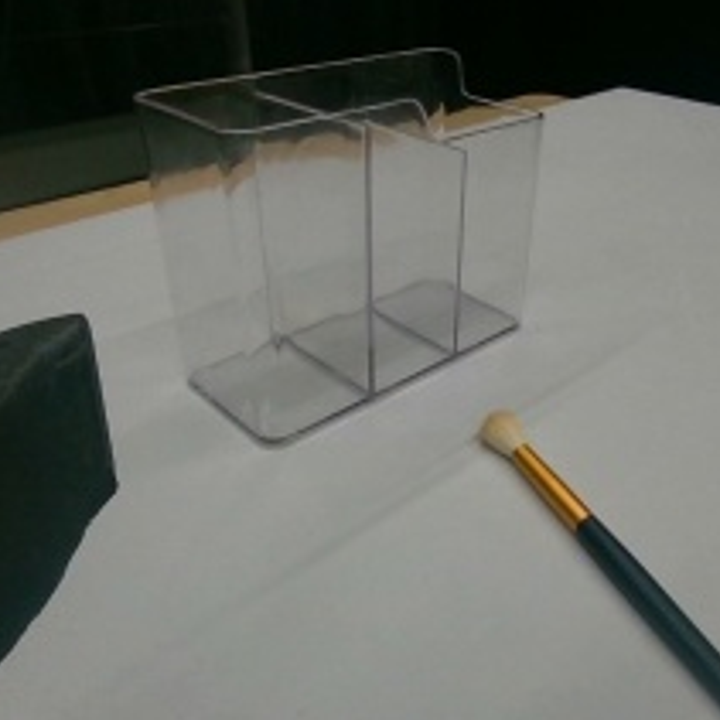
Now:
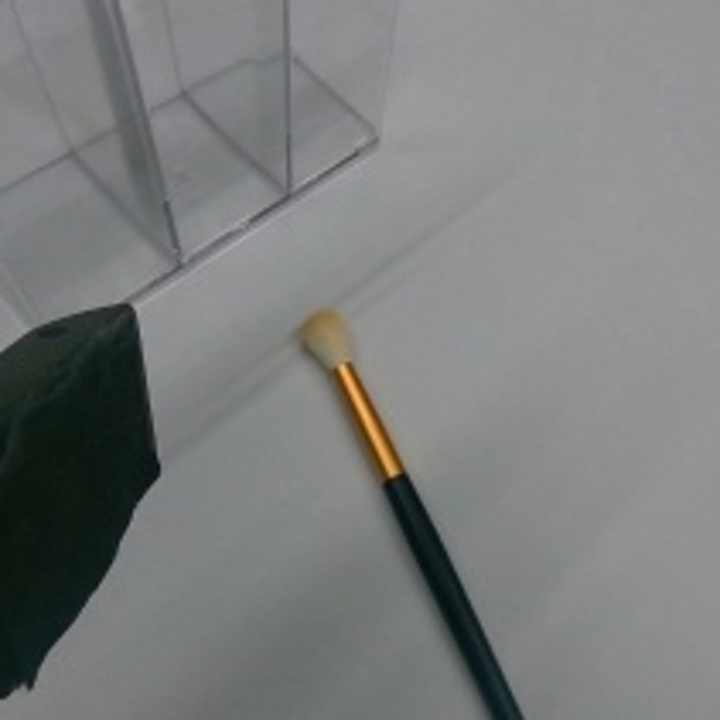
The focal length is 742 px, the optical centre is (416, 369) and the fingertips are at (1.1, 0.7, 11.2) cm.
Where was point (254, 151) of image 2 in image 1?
[424, 332]
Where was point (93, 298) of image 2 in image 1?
[301, 419]
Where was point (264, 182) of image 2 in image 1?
[433, 349]
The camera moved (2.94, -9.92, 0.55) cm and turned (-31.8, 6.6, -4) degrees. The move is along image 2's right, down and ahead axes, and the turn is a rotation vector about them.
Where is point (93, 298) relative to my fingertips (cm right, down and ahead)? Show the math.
In image 1: (301, 419)
Lens distortion: small
Corrected for the turn = (301, 419) rotated by (31.8, -6.6, 4) degrees = (200, -44)
Parallax in y = -44 - 298 = -342 px
Pixels from centre = -44 - 369 = -413 px
Depth = (focal length · move down - pixels from centre · move ahead) / parallax = (742 · (-9.92) - (-413) · 0.55) / (-342) = (-7360.64 - (-227.15)) / (-342) = -7133.49 / (-342) = 20.9 cm
Right of the camera = (x - centre x) · depth / focal length = (93 - 416) · 20.9 / 742 = -9.1 cm
Down from the camera = (y - centre y) · depth / focal length = (298 - 369) · 20.9 / 742 = -2.0 cm
Offset = (right, down, depth) - fingertips = (-9.1, -2.0, 20.9) - (1.1, 0.7, 11.2) = (-10.2, -2.7, 9.7) cm
Would closing now pinch that exact spot? no
